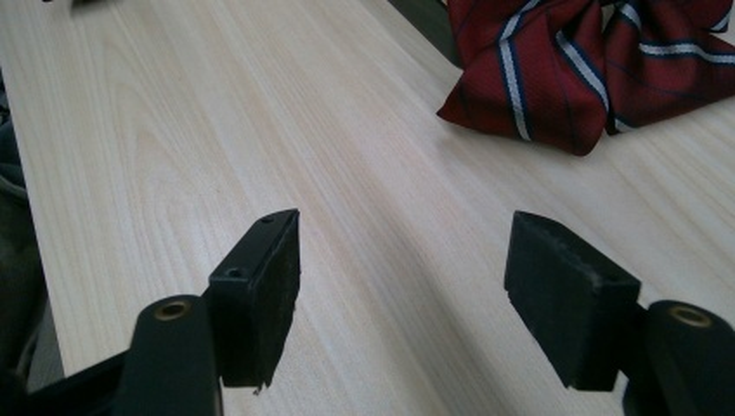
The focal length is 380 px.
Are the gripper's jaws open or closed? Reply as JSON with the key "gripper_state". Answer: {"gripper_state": "open"}
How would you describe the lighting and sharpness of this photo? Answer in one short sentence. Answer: The photo is rather dim and slightly soft.
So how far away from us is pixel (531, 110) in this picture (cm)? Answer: The depth is 15.2 cm.
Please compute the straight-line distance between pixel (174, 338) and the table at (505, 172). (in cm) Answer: Approximately 14.8 cm.
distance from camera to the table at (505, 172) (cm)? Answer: About 16.9 cm.
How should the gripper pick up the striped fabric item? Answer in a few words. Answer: Pinch it gently, without crushing it
